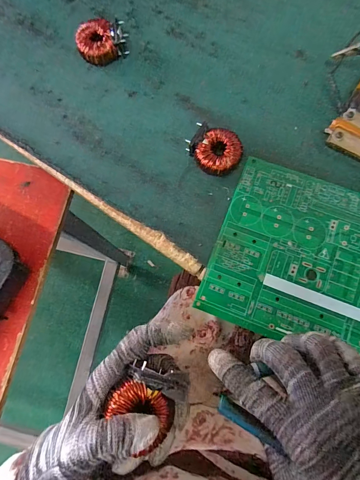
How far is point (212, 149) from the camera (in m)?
0.327
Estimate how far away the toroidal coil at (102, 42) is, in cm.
37.8
